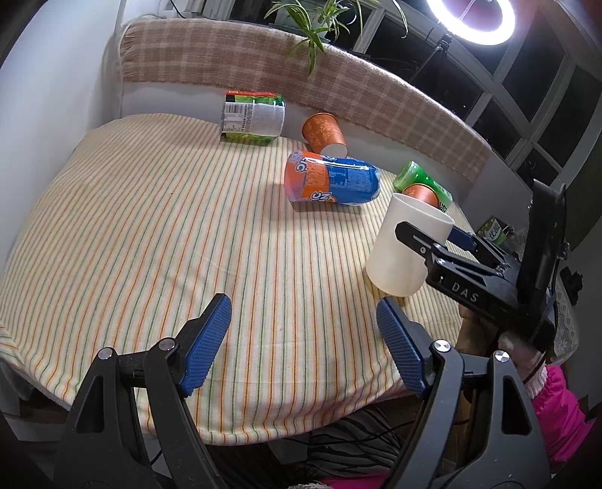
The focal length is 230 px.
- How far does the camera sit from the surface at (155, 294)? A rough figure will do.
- Roughly 15 cm.
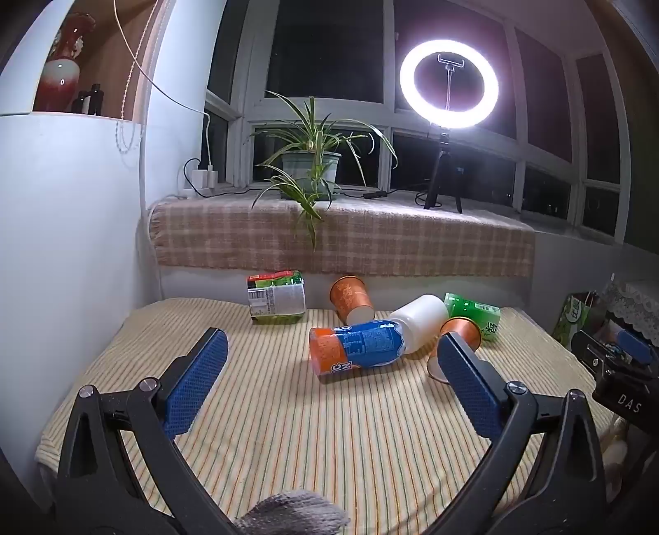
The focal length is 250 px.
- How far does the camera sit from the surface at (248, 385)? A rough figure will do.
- Roughly 27 cm.
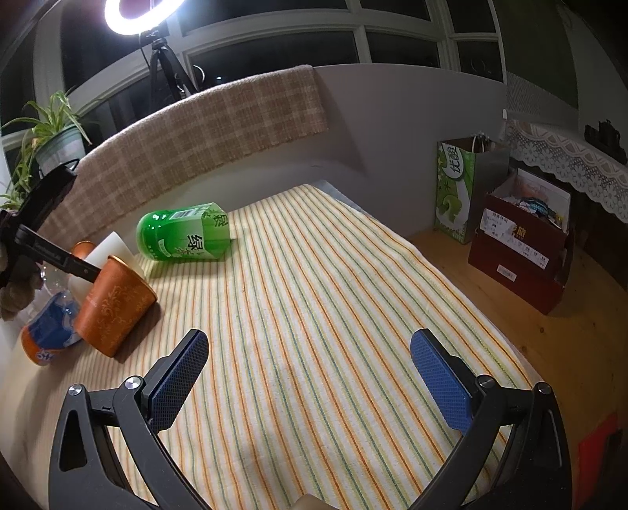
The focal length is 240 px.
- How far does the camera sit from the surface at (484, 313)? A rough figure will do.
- Roughly 37 cm.
